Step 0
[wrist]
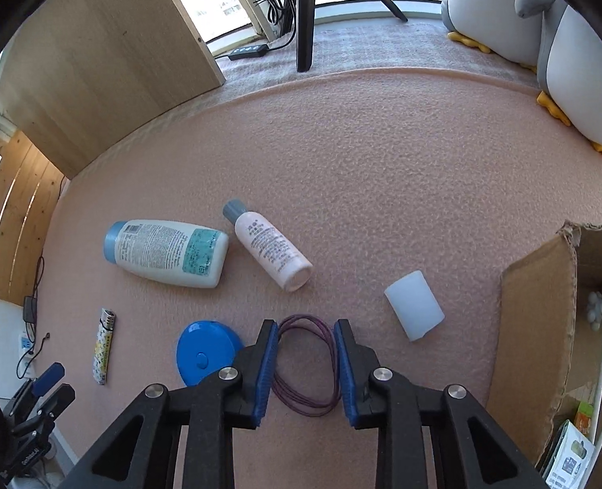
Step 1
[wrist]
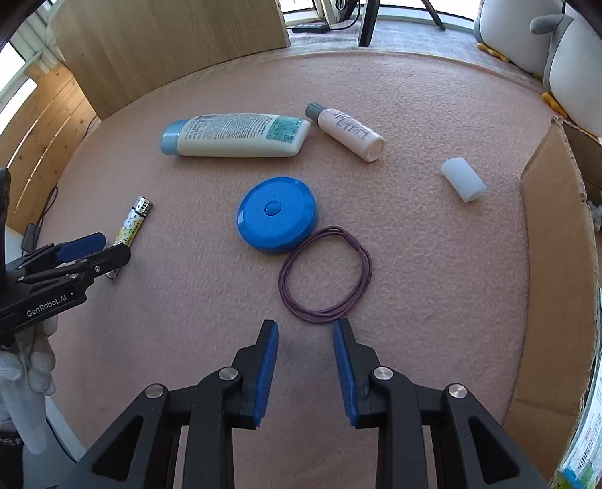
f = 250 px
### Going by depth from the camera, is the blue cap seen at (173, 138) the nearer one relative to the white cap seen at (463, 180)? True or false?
False

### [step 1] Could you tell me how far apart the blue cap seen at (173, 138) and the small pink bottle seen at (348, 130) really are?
157 mm

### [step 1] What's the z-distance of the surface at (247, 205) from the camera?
153 mm

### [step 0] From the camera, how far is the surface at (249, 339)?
138 mm

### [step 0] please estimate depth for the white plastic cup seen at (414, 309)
106 mm

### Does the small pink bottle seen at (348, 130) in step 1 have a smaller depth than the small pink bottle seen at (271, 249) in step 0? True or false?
False

